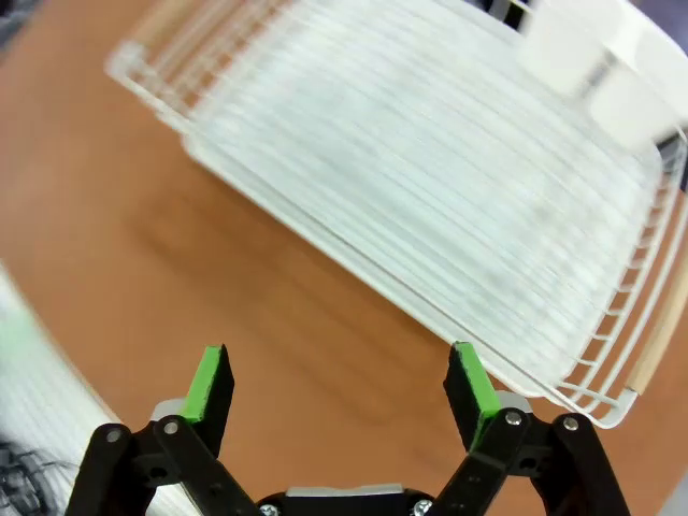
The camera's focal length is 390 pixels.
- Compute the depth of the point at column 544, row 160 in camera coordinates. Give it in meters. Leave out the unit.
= 0.349
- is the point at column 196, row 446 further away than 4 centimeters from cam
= yep
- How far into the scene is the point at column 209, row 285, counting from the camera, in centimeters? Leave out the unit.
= 36.3
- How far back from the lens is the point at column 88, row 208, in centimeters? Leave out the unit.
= 38.3
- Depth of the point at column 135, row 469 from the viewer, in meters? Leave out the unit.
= 0.087
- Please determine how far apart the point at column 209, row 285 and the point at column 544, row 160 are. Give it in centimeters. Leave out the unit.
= 35.7
